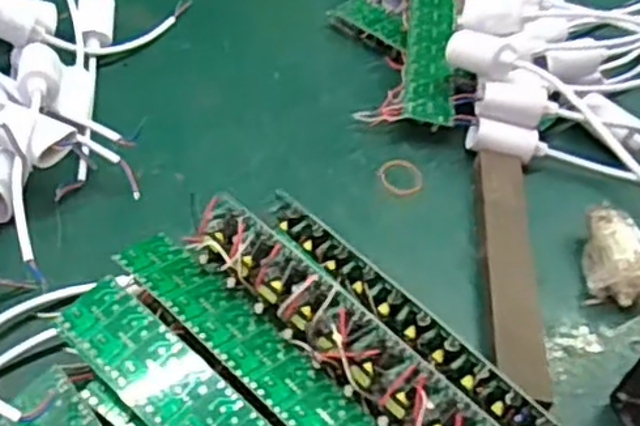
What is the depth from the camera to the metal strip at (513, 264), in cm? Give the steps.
Edges: (492, 152), (525, 395)
True size across the view ≈ 15.4 cm
Apparent size = √((525 − 492)² + (395 − 152)²) = 245 px
Focal length ≈ 800 px
Distance from the camera = focal length × true size ÷ apparent size = 800 × 15.4 ÷ 245 = 50.3 cm
